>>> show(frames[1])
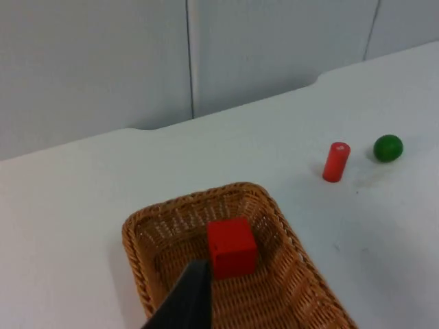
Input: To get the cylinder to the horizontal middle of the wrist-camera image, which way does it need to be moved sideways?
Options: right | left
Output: left
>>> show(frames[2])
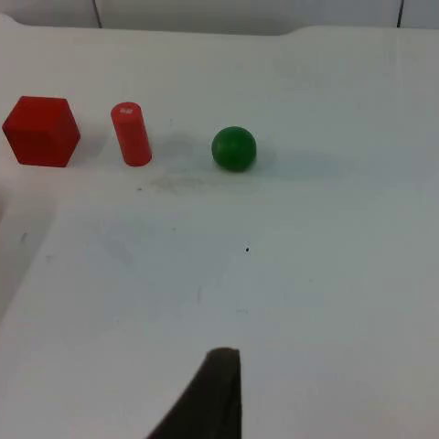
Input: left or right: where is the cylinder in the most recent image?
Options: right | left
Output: left
